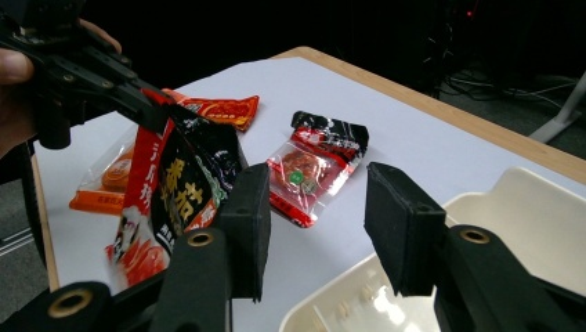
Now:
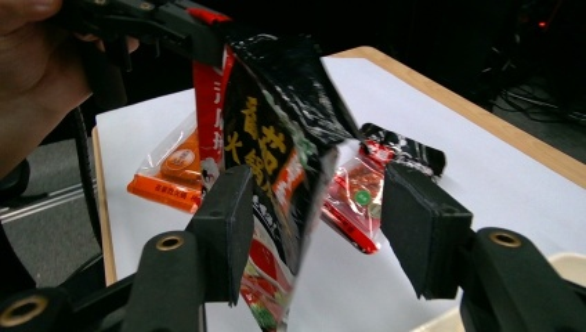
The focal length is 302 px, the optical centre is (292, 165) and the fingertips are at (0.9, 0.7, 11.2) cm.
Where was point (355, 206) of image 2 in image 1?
[290, 186]
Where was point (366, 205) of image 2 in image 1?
[300, 183]
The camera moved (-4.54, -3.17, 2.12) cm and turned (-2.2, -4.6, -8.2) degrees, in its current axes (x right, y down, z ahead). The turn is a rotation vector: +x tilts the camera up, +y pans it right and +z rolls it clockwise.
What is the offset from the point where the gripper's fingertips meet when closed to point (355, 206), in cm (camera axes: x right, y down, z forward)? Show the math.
In image 1: (290, 186)
Lens distortion: small
With the camera's turn undone = (290, 186) rotated by (2.2, 4.6, 8.2) degrees = (312, 176)
Shift in x = 312 - 355 = -43 px
Pixels from centre = 312 - 292 = 20 px
Depth = (focal length · move right - pixels from centre · move ahead) / shift = (302 · (-4.54) - 20 · 2.12) / (-43) = (-1371.08 - 42.4) / (-43) = -1413.48 / (-43) = 32.9 cm
Right of the camera = (x - centre x) · depth / focal length = (355 - 292) · 32.9 / 302 = 6.9 cm
Down from the camera = (y - centre y) · depth / focal length = (206 - 165) · 32.9 / 302 = 4.5 cm
From the fingertips = (right, down, depth) - fingertips = (6.9, 4.5, 32.9) - (0.9, 0.7, 11.2) = (6.0, 3.8, 21.7) cm
Is that point where the fingertips would close? no
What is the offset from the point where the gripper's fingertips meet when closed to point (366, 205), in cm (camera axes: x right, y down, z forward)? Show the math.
In image 1: (300, 183)
Lens distortion: small
With the camera's turn undone = (300, 183) rotated by (2.2, 4.6, 8.2) degrees = (322, 174)
Shift in x = 322 - 366 = -44 px
Pixels from centre = 322 - 292 = 30 px
Depth = (focal length · move right - pixels from centre · move ahead) / shift = (302 · (-4.54) - 30 · 2.12) / (-44) = (-1371.08 - 63.6) / (-44) = -1434.68 / (-44) = 32.6 cm
Right of the camera = (x - centre x) · depth / focal length = (366 - 292) · 32.6 / 302 = 8.0 cm
Down from the camera = (y - centre y) · depth / focal length = (205 - 165) · 32.6 / 302 = 4.3 cm
From the fingertips = (right, down, depth) - fingertips = (8.0, 4.3, 32.6) - (0.9, 0.7, 11.2) = (7.1, 3.6, 21.4) cm
Is that point where the fingertips would close? no
